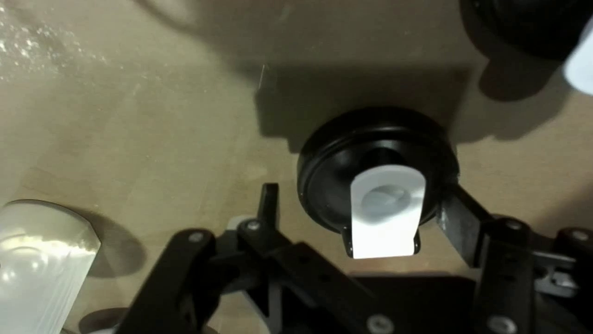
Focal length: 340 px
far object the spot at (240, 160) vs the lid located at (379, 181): the spot at (240, 160)
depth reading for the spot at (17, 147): 213 millimeters
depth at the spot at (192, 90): 183 millimeters
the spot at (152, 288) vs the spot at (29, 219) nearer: the spot at (152, 288)
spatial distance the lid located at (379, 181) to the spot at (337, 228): 58 millimeters
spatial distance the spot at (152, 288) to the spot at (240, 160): 134 millimeters
